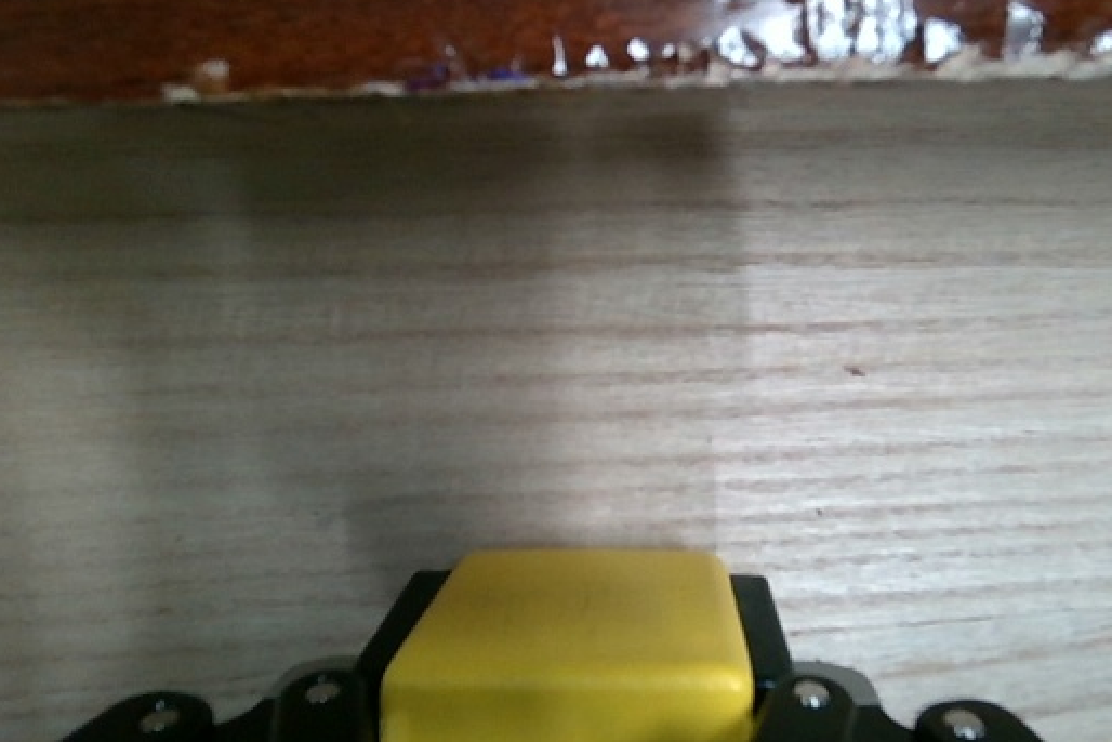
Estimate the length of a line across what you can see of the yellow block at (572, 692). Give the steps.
Real span: about 4.8 cm
Edges: (381, 692), (751, 692)
Span in pixels = 751 - 381 = 370 px
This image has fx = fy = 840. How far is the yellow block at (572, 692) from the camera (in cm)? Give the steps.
Depth = focal length * real span / span in pixels = 840 * 4.8 / 370 = 10.9 cm
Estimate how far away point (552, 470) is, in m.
0.17
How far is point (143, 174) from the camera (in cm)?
15.5
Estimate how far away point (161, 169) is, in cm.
15.6
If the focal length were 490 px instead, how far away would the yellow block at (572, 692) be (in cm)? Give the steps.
Depth = focal length * real span / span in pixels = 490 * 4.8 / 370 = 6.4 cm
